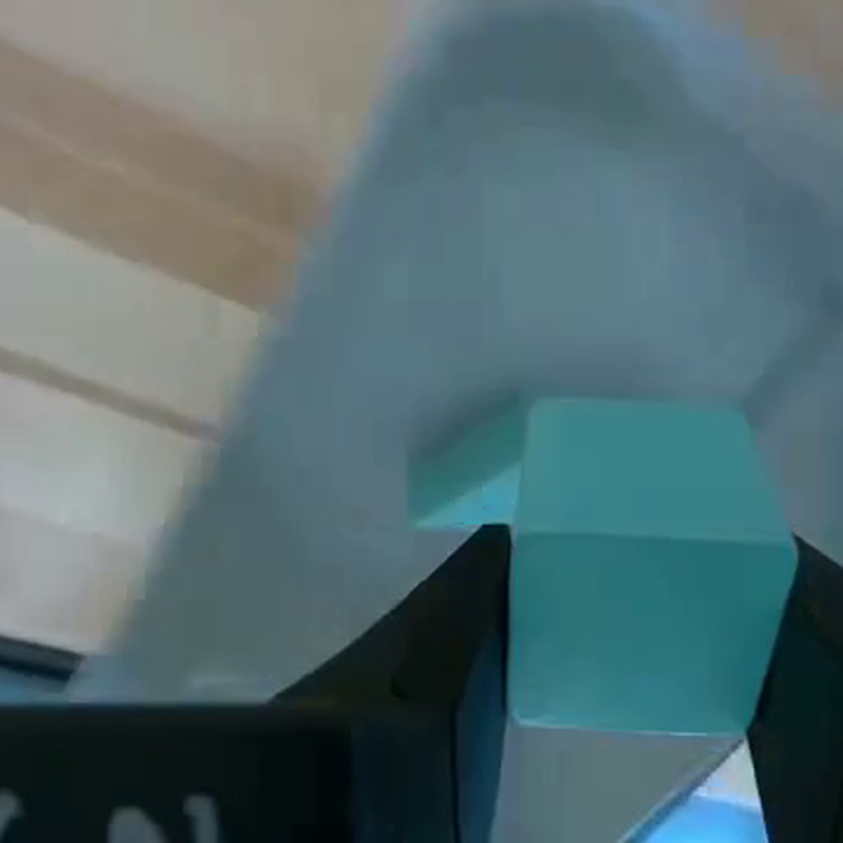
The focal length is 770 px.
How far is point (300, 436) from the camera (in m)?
0.225
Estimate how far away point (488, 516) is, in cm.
21.6
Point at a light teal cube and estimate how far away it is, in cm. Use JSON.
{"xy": [652, 565], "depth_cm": 8.1}
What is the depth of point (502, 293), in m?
0.208
